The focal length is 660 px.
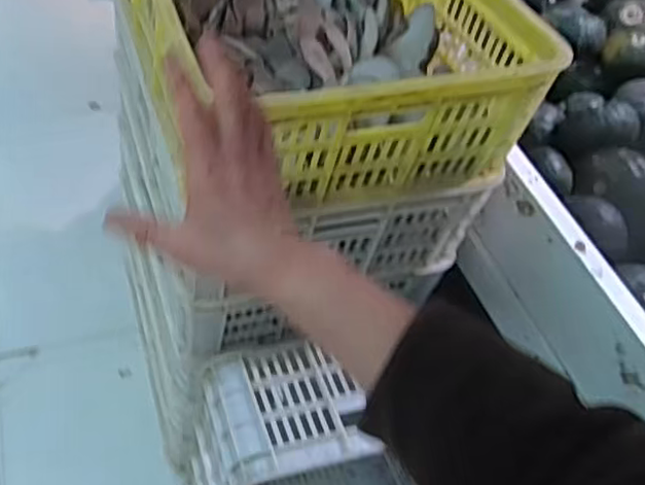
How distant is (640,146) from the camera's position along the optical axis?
103.9 cm

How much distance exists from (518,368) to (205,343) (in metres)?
0.697

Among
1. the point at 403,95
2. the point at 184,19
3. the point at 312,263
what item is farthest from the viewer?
the point at 184,19

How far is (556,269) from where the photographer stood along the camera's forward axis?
95.7 centimetres

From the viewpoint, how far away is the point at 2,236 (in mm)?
1719

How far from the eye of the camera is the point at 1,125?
2.019 meters

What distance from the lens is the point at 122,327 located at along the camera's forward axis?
1.645 m

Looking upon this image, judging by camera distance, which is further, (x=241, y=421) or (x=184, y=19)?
(x=241, y=421)

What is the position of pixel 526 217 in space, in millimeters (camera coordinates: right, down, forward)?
(264, -39, 990)

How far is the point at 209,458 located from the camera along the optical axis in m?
1.090

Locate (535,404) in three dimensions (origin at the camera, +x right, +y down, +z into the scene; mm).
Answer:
(99, 78, 366)

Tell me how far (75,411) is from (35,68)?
1.366 meters

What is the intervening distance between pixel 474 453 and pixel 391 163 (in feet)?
1.456

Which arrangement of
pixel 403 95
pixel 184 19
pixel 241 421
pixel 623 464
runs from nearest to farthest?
pixel 623 464 → pixel 403 95 → pixel 184 19 → pixel 241 421

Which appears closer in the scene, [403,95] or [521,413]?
[521,413]

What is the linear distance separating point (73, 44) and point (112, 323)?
1.263 m

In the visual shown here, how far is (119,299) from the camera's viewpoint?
5.492 feet

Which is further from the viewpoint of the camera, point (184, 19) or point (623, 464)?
point (184, 19)

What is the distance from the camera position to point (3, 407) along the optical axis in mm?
1467

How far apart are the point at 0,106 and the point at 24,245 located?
26.93 inches

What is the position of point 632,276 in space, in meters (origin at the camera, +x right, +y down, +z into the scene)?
(0.372, 0.037, 0.948)

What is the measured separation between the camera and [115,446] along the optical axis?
1493 mm

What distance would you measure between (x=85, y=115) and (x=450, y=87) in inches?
67.62
